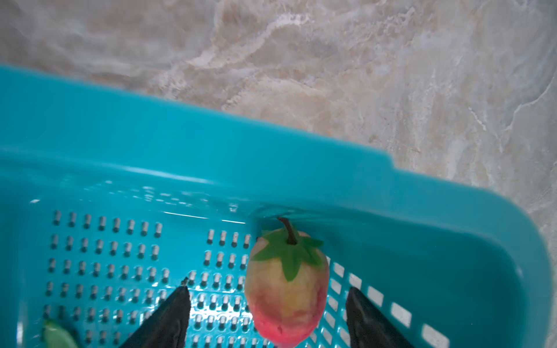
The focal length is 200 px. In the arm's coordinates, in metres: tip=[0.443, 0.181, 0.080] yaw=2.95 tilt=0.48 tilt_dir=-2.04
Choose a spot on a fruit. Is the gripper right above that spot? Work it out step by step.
Fruit: pixel (287, 289)
Going straight down, the gripper lands at: (271, 285)
Gap right in the picture ≈ 0.007 m
Gap up in the picture ≈ -0.001 m
Picture right, in the arm's axes = (cos(yaw), sin(yaw)) = (cos(2.95), sin(2.95)) = (-0.982, 0.190)
Picture up, in the arm's axes = (-sin(yaw), cos(yaw)) = (-0.190, -0.982)
Move = gap right * picture right + gap up * picture up = 0.007 * (-0.982, 0.190) + (-0.001) * (-0.190, -0.982) = (-0.007, 0.002) m
Goal = tip + move = (0.443, 0.181) + (-0.007, 0.002) = (0.436, 0.183) m
Distance to move = sqrt((-0.007)^2 + 0.002^2) = 0.007 m
Lined up (within 0.02 m)? 0.007 < 0.02, so yes
